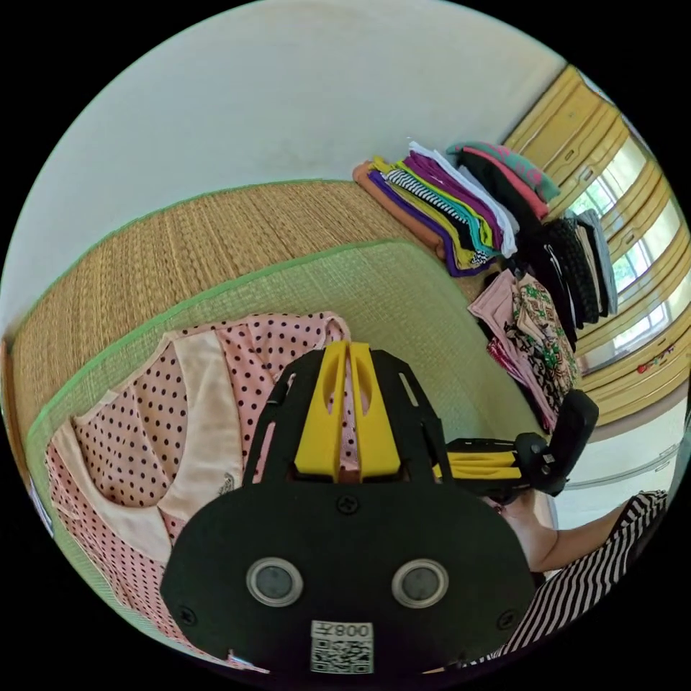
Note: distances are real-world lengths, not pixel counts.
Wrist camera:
Going straight from the spot at pixel column 214, row 318 to the spot at pixel column 279, row 270 covers 132 mm.
When the spot at pixel column 496, row 322 and the straw mat at column 180, row 244 are compared by distance to the camera, the closer is the straw mat at column 180, row 244.
Looking through the camera, the spot at pixel column 253, row 199 is about 354 mm away.
The spot at pixel column 403, row 178 has a depth from the camera of 431 mm.
Of the spot at pixel column 397, row 235 and the spot at pixel column 214, row 318, the one sitting further away is the spot at pixel column 397, row 235.
